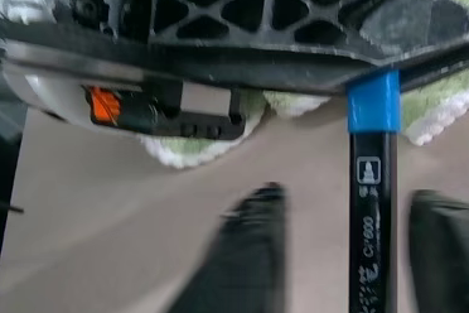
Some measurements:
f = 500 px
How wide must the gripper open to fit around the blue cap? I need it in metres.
0.010 meters.
